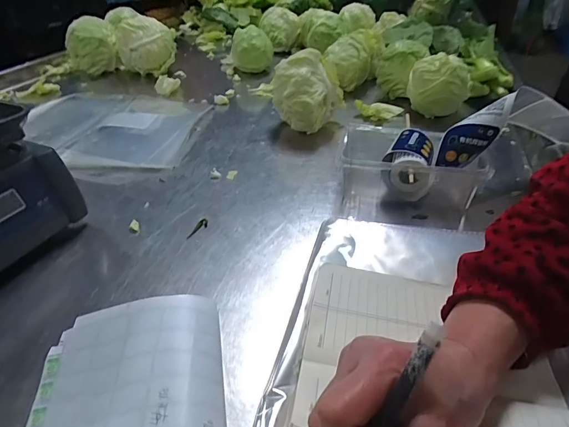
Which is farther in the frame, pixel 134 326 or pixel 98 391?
pixel 134 326

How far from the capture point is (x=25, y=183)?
382 millimetres

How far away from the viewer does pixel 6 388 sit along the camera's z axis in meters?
0.285

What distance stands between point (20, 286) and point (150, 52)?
64.1 centimetres

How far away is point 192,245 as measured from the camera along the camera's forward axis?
1.370 feet

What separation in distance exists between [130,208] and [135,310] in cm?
20.0

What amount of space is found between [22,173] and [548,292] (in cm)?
47.7

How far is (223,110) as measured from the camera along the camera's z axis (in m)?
0.740

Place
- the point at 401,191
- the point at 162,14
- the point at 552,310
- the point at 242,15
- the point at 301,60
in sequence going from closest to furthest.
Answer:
the point at 552,310
the point at 401,191
the point at 301,60
the point at 242,15
the point at 162,14

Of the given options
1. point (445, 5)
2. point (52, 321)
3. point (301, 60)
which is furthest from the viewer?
point (445, 5)

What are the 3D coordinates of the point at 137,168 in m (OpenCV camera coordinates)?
(-0.215, -0.065, 0.539)

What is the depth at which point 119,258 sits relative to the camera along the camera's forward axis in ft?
1.318

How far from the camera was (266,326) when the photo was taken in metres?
0.334

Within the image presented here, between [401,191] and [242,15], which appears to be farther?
[242,15]

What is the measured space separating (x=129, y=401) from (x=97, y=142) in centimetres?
44.7

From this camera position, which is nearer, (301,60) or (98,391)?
(98,391)

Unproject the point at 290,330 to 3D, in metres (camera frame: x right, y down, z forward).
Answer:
(0.006, 0.104, 0.326)

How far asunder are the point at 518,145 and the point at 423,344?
514mm

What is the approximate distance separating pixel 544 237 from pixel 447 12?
3.449ft

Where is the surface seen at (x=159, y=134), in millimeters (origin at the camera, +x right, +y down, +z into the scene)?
(-205, -130, 606)

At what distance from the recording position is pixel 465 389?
20.6 cm

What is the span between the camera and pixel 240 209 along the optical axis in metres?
0.466

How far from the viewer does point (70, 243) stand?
42.3 centimetres
